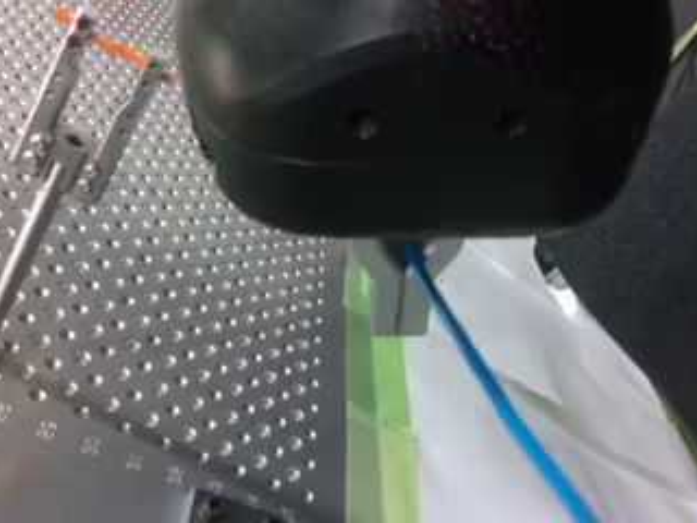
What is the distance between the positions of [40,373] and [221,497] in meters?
0.10

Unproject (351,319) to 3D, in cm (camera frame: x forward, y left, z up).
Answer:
(47.9, -0.2, -4.2)

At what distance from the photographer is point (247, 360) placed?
38.6 cm

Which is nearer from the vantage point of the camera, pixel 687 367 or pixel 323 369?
pixel 323 369

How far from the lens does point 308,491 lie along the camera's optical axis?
1.123ft

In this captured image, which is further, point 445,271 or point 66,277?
point 445,271

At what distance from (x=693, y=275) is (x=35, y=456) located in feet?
2.27

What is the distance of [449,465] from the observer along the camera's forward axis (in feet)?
1.40

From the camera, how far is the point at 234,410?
1.158 feet

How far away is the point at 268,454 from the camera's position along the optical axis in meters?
0.35

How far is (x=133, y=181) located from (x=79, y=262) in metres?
0.10

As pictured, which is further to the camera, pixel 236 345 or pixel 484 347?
pixel 484 347

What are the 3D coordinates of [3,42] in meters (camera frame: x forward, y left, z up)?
(0.477, 0.245, 0.155)

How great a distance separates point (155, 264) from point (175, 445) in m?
0.12

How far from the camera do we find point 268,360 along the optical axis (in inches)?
15.59

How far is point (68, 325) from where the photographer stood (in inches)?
13.05

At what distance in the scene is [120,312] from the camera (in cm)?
35.7

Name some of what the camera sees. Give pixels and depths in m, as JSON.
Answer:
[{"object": "thin post", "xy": [18, 262], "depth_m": 0.260}, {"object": "forked clip", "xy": [70, 149], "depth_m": 0.231}]
